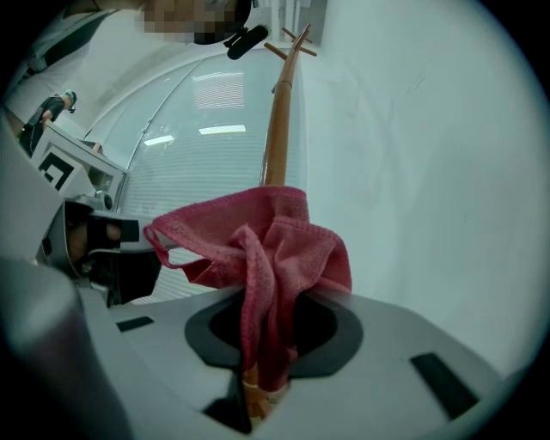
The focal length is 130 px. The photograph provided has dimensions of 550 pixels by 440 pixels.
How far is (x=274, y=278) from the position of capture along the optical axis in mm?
88

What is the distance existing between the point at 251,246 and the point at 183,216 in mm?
58

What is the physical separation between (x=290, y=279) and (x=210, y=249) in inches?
2.49

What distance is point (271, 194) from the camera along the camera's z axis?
10.2 centimetres

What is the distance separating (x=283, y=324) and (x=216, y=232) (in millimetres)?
91

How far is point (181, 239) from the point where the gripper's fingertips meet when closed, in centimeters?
7.8

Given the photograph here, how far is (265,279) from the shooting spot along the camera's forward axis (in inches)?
3.26

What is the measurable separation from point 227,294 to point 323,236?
8.0 centimetres

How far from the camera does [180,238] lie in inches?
3.35

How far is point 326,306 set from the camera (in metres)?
0.07

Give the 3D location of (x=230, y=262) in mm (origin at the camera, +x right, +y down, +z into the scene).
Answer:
(-34, 32, 91)

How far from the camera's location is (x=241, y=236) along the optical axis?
94 mm

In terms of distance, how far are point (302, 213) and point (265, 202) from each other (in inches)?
1.26

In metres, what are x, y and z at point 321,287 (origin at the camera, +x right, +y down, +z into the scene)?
(0.035, 0.053, 0.091)

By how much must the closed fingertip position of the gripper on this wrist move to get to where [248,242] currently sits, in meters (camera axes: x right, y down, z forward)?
(-0.012, -0.036, -0.018)

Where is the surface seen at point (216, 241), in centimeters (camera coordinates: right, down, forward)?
(-4.7, 1.8, 9.7)

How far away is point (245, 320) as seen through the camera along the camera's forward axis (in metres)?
0.07

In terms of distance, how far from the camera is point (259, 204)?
0.340ft

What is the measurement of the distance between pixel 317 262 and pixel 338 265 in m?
0.02

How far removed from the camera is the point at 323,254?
3.60 inches
